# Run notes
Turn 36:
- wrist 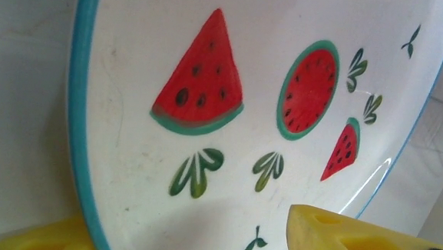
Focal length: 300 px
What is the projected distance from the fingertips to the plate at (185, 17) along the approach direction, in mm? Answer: approximately 7 mm
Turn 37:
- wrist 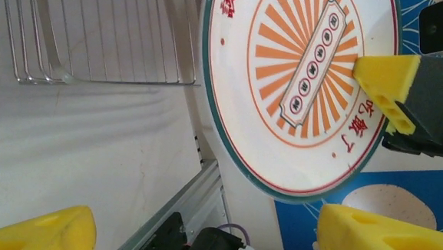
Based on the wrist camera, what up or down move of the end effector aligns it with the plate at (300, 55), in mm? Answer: up: 21 mm
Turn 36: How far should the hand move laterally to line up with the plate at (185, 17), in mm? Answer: left: 5 mm
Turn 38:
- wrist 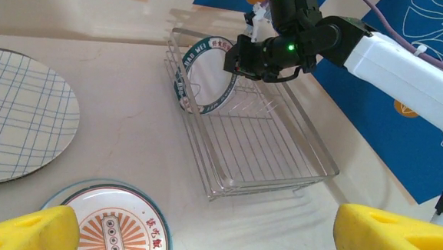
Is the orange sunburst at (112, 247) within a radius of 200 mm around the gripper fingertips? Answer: no
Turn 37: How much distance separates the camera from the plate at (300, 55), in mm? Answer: approximately 187 mm
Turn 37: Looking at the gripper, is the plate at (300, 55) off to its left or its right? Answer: right
